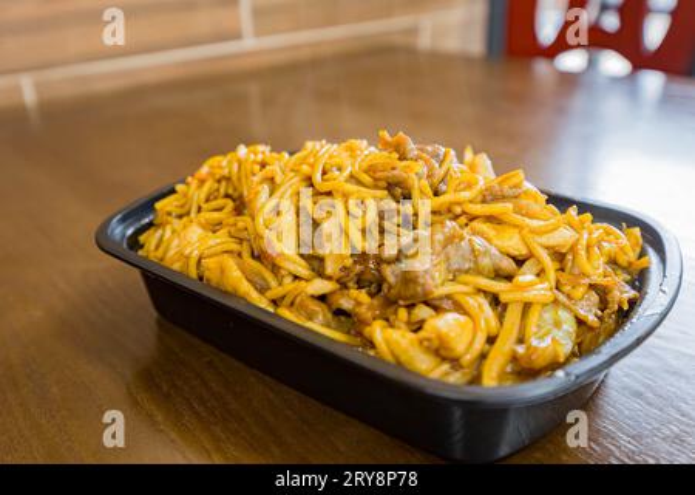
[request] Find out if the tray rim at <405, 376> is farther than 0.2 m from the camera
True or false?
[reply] true
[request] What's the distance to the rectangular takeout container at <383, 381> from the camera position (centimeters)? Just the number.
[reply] 36.6
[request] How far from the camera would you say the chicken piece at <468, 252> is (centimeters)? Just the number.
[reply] 41.9
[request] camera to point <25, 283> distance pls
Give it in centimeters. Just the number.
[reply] 55.2
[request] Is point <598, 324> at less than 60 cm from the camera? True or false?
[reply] true
